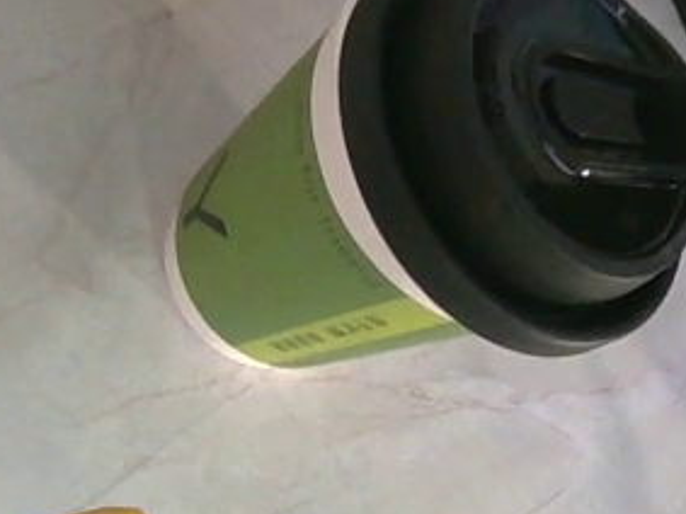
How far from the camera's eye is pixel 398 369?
301 millimetres

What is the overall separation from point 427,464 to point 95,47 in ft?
0.517

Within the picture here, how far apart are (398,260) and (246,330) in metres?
0.078

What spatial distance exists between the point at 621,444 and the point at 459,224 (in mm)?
210

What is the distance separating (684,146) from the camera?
191mm

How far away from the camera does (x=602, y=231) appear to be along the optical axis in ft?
0.574

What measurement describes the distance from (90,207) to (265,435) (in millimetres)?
77

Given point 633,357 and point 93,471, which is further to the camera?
point 633,357

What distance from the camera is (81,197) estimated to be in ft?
0.854

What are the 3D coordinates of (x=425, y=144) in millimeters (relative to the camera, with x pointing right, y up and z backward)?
(15, 20, -169)

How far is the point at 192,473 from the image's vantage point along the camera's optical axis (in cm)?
25.6

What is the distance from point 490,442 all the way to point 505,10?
176 millimetres

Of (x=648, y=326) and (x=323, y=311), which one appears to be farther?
(x=648, y=326)

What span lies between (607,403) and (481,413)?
2.48 inches

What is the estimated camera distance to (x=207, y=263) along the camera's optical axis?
0.246 metres

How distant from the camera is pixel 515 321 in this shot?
6.93 inches

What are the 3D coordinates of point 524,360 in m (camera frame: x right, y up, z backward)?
(0.064, -0.036, -0.332)

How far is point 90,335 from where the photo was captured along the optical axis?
251 millimetres

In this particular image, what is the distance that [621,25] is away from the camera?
0.640 feet

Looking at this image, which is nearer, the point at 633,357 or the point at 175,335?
the point at 175,335

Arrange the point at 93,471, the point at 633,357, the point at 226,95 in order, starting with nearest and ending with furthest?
the point at 93,471 → the point at 226,95 → the point at 633,357

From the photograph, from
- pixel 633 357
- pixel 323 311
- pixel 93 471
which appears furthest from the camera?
pixel 633 357

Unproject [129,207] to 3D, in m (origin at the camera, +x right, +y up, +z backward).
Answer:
(-0.057, 0.014, -0.267)
